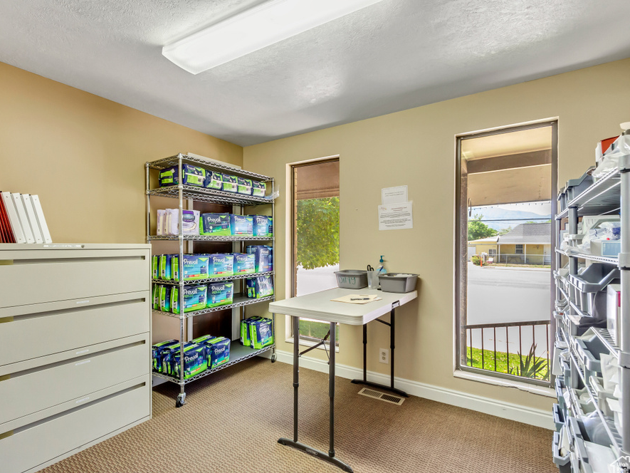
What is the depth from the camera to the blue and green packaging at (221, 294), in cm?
310.5
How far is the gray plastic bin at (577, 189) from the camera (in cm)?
170.0
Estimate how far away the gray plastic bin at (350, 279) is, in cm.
298.6
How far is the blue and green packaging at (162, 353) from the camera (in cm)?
290.8
